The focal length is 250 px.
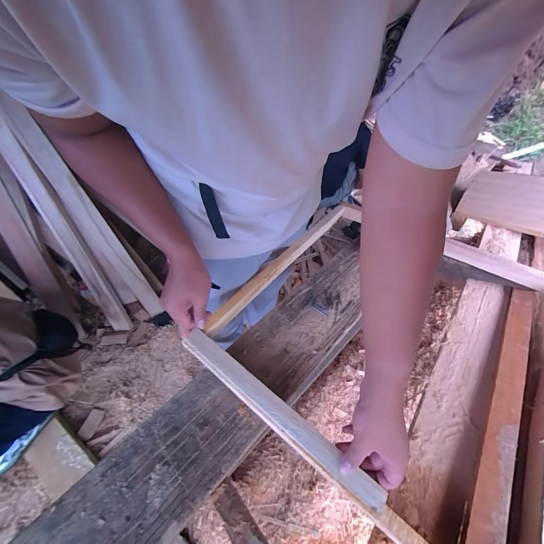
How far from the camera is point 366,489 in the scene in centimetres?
34.6

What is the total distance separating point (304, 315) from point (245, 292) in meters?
0.145

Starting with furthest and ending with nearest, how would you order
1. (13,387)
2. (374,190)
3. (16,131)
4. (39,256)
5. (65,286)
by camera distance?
(65,286)
(39,256)
(16,131)
(13,387)
(374,190)

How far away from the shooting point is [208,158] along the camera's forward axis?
278 mm

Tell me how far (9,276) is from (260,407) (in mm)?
1420

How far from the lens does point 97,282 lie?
111.2cm

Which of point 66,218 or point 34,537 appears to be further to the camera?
point 66,218

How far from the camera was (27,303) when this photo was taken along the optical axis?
1.180 meters

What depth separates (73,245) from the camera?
105.0 centimetres

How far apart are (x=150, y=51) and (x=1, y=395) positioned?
3.217ft

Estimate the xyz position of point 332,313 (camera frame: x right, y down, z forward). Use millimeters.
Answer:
(140, 94, 574)

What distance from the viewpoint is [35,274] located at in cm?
100.2

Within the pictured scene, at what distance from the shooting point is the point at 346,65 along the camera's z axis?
0.216 metres

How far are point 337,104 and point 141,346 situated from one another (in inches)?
47.83

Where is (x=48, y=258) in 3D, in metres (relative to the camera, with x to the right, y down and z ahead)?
(-0.986, -0.059, 1.107)

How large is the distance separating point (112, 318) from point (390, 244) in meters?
1.244

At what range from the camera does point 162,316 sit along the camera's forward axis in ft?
4.012

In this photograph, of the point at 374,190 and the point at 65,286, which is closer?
the point at 374,190

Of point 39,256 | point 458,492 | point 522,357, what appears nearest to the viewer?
point 458,492

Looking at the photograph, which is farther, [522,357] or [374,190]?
[522,357]

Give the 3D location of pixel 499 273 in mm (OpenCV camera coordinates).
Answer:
(563, 4, 620)

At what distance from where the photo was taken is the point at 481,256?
0.637m

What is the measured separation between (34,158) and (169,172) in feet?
3.055
